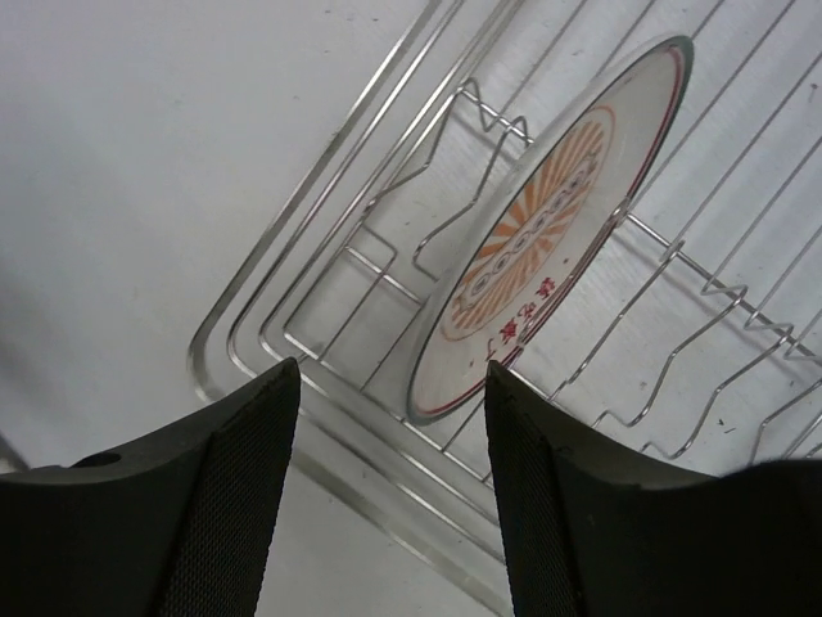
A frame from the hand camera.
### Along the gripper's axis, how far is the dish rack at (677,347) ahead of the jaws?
~9.9 cm.

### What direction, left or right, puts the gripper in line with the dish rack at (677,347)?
Right.

